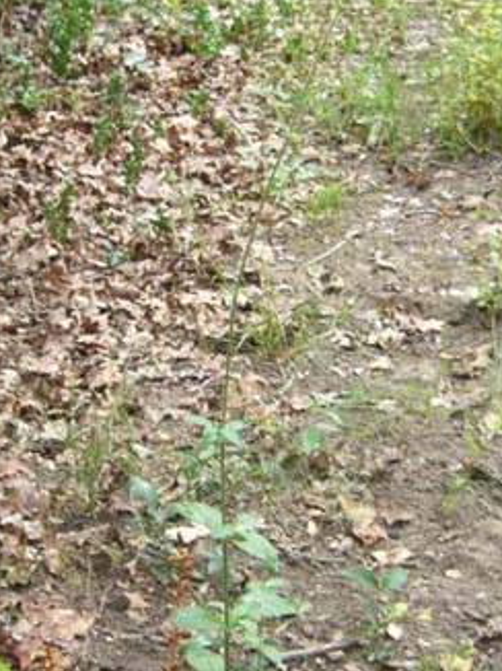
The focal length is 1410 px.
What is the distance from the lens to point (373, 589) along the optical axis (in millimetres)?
4044

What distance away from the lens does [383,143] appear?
6.83 m

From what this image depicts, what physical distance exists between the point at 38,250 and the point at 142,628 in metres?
2.22

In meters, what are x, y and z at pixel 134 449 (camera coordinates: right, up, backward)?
(-0.38, -0.37, -4.59)

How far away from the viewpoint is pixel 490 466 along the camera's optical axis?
4.56m

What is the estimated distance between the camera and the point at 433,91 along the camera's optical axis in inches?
281

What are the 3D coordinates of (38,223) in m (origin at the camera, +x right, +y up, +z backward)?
(-0.90, 0.47, -5.93)

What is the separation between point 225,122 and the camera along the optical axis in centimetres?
683

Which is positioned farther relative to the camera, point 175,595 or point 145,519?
point 145,519

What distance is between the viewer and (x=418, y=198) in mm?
6341

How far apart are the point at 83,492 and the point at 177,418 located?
1.67 feet

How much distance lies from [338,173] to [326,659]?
10.5ft

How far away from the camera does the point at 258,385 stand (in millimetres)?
4981

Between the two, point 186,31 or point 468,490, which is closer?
point 468,490

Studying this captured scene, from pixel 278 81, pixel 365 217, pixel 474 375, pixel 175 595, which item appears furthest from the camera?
pixel 278 81

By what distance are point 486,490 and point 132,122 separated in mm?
3017

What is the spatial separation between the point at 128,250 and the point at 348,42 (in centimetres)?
250

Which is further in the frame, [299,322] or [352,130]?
[352,130]

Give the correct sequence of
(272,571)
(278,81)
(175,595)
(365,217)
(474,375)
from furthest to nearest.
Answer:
(278,81), (365,217), (474,375), (272,571), (175,595)

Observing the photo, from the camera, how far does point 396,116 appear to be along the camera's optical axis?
695 centimetres

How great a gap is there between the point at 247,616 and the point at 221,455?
0.86 m

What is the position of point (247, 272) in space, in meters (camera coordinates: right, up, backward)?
(-0.01, 0.26, -5.73)

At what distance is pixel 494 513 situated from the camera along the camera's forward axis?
4.35 meters
